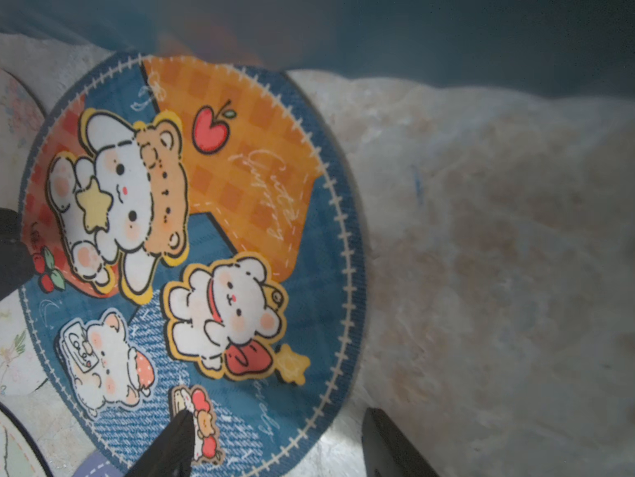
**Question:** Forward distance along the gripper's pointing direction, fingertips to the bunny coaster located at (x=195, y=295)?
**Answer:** 3.8cm

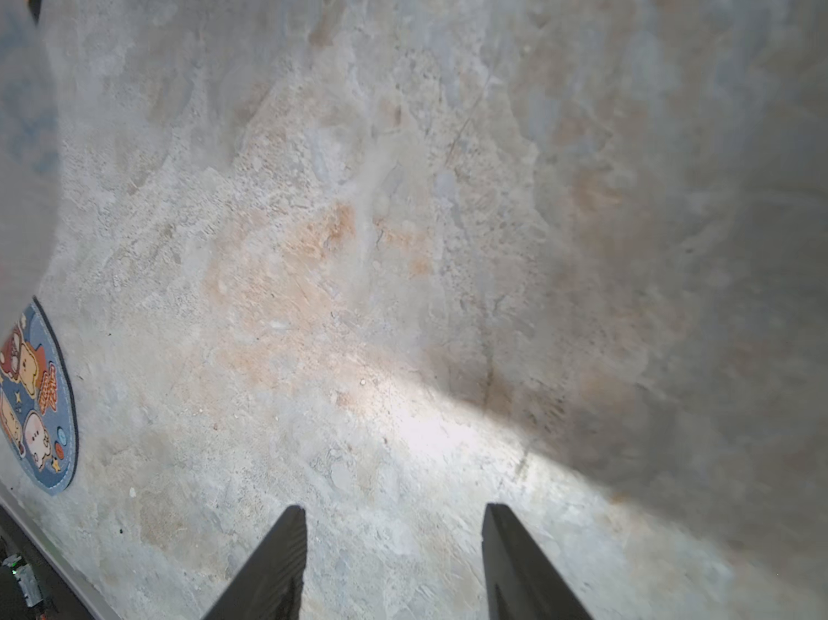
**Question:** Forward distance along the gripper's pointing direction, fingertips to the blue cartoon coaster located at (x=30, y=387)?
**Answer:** 18.5cm

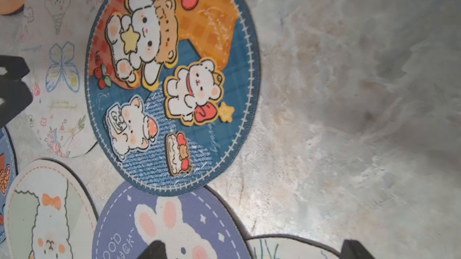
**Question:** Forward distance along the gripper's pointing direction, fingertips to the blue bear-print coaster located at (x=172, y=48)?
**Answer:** 14.5cm

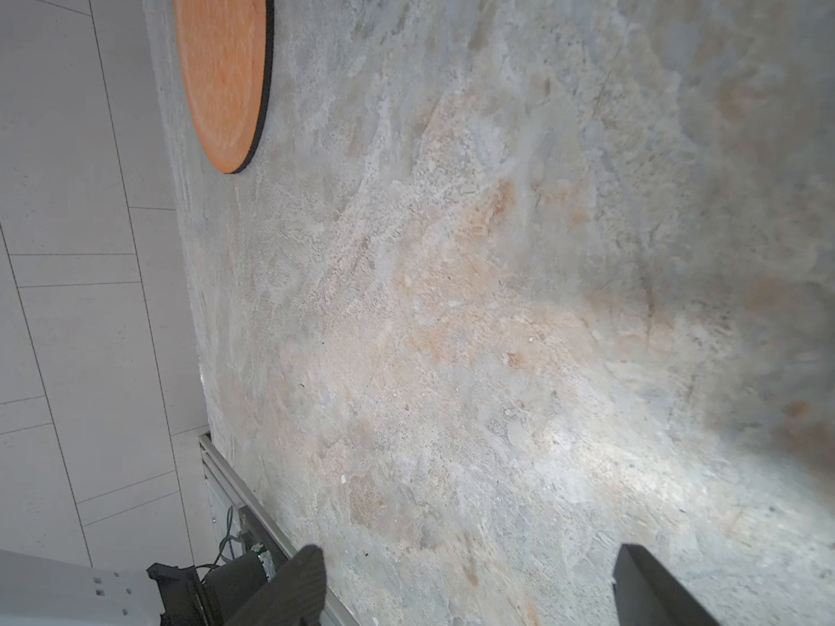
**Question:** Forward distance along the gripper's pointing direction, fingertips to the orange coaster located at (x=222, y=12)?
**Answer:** 31.2cm

